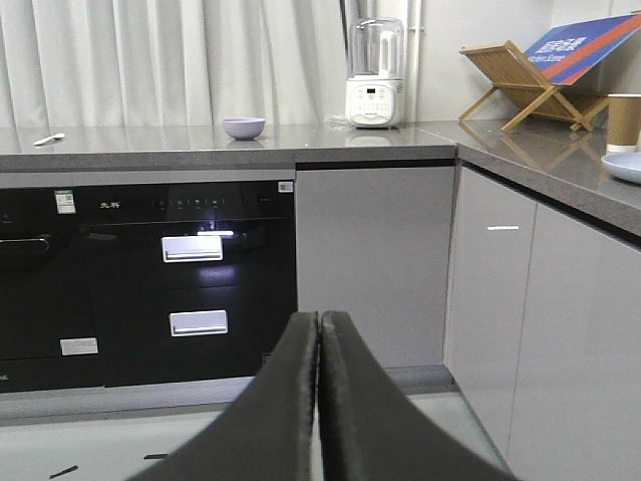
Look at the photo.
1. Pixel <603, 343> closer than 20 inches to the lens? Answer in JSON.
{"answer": false}
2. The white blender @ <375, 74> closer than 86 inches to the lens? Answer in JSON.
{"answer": true}
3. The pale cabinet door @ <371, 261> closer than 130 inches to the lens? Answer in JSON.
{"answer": true}
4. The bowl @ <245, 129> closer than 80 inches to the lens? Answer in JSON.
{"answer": true}
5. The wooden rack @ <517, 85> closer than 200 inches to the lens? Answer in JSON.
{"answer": true}
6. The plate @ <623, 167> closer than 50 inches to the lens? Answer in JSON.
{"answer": true}
